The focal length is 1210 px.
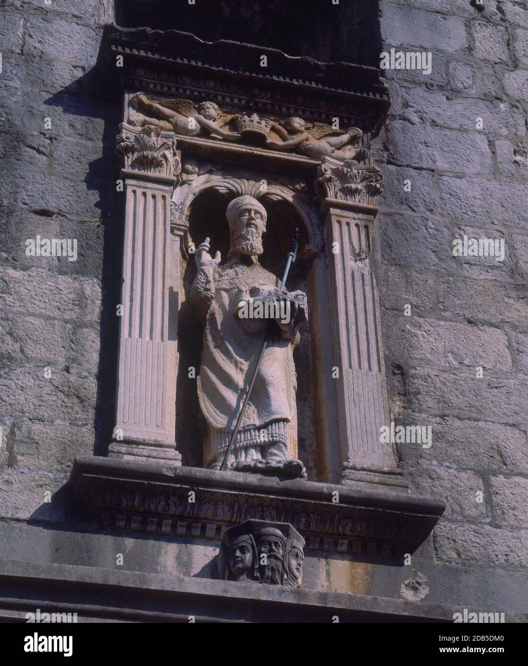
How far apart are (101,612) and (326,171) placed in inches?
115

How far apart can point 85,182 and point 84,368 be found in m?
1.15

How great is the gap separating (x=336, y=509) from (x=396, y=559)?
39 cm

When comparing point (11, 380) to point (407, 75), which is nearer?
point (11, 380)

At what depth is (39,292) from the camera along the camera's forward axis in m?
5.86

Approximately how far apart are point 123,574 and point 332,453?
4.67ft

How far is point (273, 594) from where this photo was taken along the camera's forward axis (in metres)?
4.86

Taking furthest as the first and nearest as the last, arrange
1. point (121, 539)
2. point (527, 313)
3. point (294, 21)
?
point (294, 21) > point (527, 313) > point (121, 539)

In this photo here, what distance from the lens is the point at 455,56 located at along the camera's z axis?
24.7 ft

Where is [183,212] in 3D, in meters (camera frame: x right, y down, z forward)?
(-0.43, -0.64, 6.38)

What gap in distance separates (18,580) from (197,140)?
2826mm

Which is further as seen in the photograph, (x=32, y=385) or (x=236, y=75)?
(x=236, y=75)

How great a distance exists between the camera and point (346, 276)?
20.7 feet

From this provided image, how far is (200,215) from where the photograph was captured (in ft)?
22.3

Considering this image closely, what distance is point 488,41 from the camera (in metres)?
7.65

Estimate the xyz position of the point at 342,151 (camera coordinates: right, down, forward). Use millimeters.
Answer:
(441, -1023, 6801)

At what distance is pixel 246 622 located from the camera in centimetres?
482

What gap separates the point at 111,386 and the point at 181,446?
515 millimetres

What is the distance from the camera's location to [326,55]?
26.4 ft

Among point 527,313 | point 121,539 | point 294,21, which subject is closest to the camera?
point 121,539

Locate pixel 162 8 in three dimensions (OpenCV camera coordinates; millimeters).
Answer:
(-679, -2167, 8062)

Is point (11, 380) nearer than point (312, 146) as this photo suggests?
Yes

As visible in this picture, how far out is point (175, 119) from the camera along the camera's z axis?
6617mm
